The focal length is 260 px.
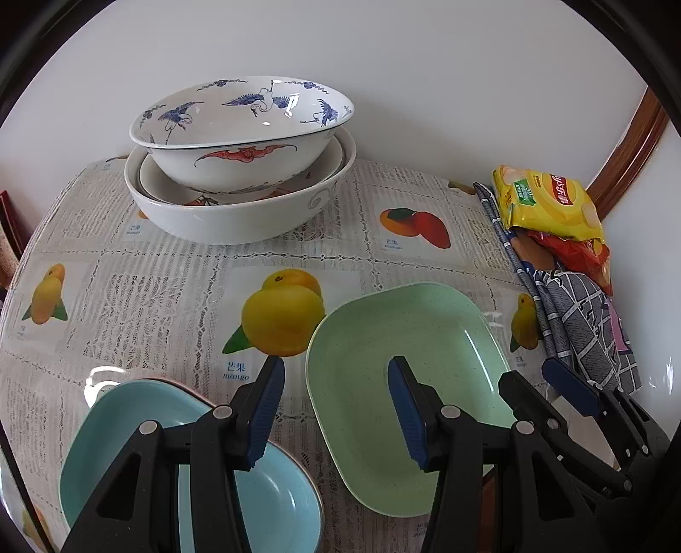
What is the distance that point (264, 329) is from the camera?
16.8 cm

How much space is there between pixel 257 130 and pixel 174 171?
5.11 inches

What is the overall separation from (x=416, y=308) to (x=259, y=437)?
0.463 ft

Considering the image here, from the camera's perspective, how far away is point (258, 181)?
0.15 metres

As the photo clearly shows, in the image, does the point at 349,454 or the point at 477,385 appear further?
the point at 477,385

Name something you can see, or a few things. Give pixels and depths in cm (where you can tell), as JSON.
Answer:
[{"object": "blue plate", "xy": [106, 440]}, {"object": "green plate", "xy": [413, 360]}, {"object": "big white bowl", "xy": [238, 217], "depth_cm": 14.4}]

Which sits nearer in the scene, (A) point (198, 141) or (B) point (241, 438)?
(B) point (241, 438)

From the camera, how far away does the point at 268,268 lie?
19.2cm

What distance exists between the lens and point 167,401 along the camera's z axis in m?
0.12

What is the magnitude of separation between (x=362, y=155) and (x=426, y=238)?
0.16 metres

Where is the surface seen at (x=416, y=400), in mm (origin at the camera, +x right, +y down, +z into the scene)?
(28, 36, 83)

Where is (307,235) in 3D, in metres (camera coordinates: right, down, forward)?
(-0.025, -0.053, 0.221)

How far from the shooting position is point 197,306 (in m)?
0.17

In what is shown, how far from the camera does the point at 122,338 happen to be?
141 millimetres

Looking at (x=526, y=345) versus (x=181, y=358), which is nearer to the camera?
(x=181, y=358)

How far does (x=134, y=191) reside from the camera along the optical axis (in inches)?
4.89

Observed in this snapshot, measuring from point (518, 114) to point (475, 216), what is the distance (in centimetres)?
19.6

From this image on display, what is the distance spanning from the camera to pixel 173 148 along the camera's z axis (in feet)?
0.36
